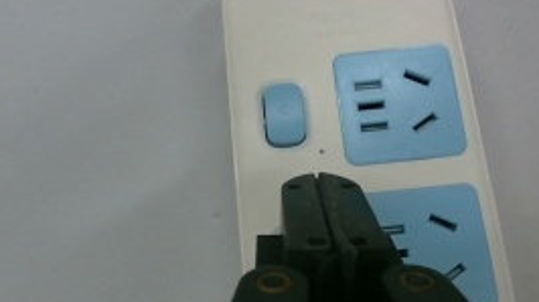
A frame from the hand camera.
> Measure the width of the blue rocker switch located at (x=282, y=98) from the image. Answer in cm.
1.2
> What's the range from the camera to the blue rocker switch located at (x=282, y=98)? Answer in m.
0.127
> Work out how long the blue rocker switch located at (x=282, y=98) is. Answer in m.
0.019
